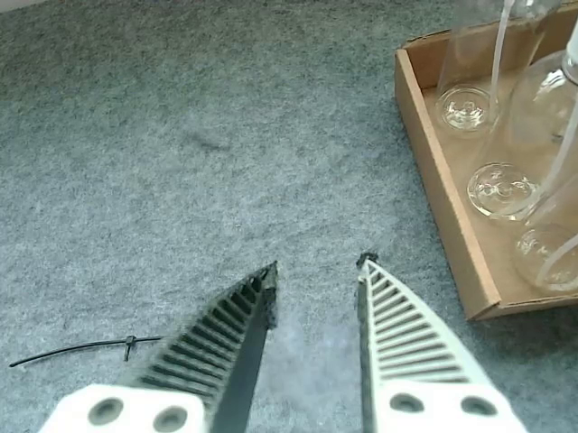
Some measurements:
- depth at pixel (279, 23): 31 centimeters
- spatial distance pixel (25, 22) to pixel (537, 48): 42 centimeters
- pixel (452, 89) z-depth: 26 centimeters
- lens-to-pixel (247, 134) distance: 28 centimeters
- depth offset pixel (25, 22) relative to pixel (281, 69): 7 centimeters
- distance camera to pixel (41, 355): 24 centimeters
